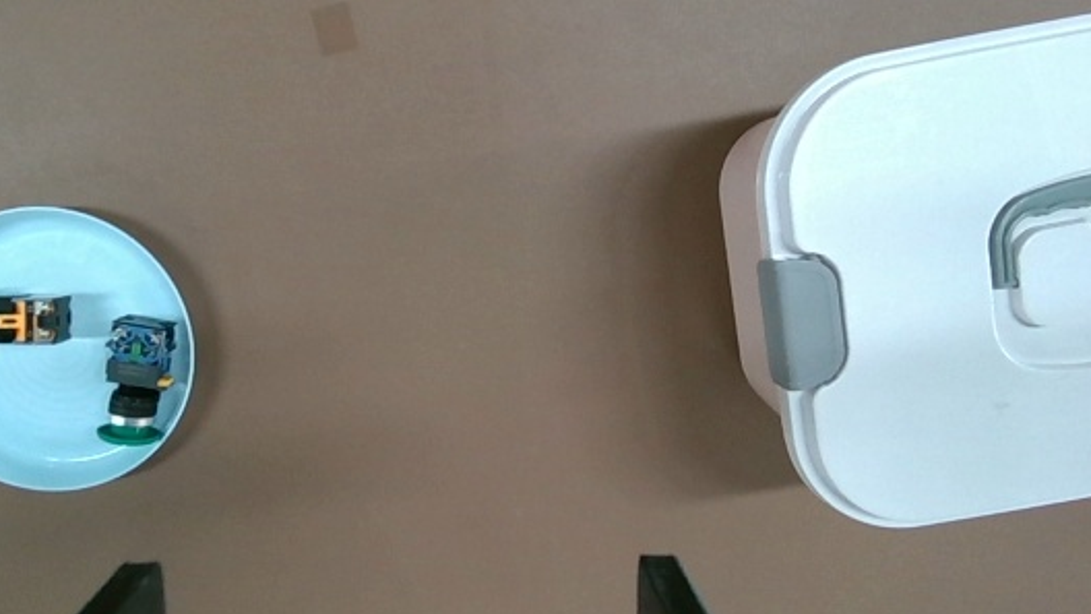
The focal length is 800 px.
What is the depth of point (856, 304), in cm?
38.3
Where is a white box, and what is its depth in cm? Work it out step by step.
Position in the image: (947, 304)
Edge pixels: (909, 47), (961, 520)
Apparent span = sqrt((961 - 909)^2 + (520 - 47)^2) = 476 px
Actual span ≈ 23.5 cm
Distance from the camera = focal length * actual span / apparent span = 800 * 23.5 / 476 = 39.5 cm
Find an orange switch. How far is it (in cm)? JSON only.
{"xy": [7, 321], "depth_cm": 48.0}
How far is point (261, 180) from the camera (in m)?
0.515
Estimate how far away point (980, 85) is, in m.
0.370
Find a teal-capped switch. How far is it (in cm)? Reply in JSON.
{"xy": [137, 369], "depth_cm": 49.7}
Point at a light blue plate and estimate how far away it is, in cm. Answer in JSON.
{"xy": [32, 433], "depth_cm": 53.2}
